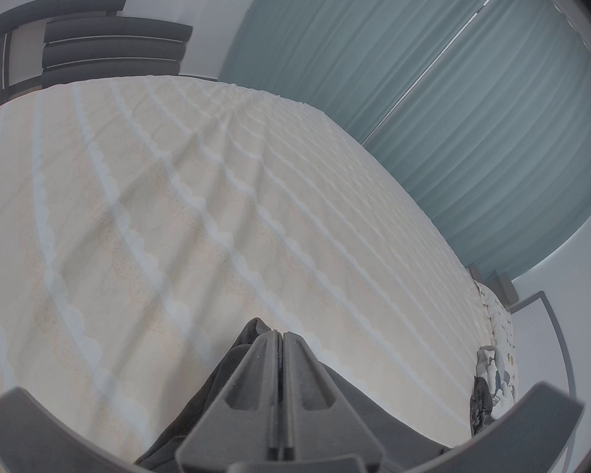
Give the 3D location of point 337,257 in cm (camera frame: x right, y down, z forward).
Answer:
(6.2, 3.2, 27.7)

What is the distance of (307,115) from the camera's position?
2.441 ft

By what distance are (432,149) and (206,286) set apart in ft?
4.83

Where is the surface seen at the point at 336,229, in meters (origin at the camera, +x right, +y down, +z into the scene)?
(0.069, -0.011, 0.317)

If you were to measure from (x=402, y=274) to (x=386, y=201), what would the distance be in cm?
30.4

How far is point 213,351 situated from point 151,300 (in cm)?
6.3

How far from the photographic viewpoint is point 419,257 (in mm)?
491

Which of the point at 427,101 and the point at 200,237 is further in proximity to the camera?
the point at 427,101

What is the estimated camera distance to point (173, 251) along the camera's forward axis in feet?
0.49

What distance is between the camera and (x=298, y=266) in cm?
22.6

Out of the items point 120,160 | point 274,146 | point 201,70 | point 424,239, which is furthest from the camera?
point 201,70

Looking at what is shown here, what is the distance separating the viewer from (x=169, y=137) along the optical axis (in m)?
0.23

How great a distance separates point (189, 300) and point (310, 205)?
0.24m

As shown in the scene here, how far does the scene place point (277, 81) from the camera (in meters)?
1.32

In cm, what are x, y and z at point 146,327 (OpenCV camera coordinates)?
(-10.7, 6.6, 10.5)

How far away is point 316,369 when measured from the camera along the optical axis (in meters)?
0.06

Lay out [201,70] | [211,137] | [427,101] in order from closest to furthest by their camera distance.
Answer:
[211,137]
[427,101]
[201,70]

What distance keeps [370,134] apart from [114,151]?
143.0 centimetres

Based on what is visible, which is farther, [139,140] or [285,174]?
[285,174]

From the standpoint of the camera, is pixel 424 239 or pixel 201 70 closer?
pixel 424 239

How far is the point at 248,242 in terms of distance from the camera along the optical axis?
7.99 inches

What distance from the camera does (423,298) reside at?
0.37m

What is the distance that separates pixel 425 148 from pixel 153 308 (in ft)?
4.96
